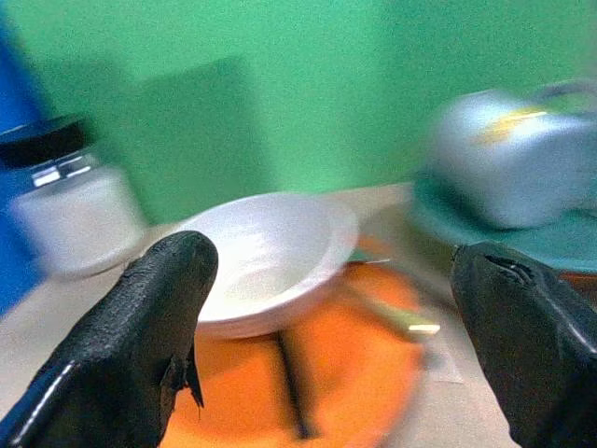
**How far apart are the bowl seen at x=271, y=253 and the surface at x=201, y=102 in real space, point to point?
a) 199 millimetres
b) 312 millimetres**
a) 199 millimetres

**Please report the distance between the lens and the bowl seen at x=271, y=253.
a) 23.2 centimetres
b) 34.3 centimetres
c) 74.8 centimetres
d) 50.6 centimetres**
b) 34.3 centimetres

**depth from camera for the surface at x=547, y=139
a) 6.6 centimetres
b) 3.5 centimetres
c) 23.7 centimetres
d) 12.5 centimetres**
c) 23.7 centimetres

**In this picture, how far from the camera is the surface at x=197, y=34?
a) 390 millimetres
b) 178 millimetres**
a) 390 millimetres

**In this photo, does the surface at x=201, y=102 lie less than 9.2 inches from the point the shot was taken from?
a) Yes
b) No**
b) No

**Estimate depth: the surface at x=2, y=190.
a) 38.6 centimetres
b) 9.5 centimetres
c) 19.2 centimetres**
a) 38.6 centimetres

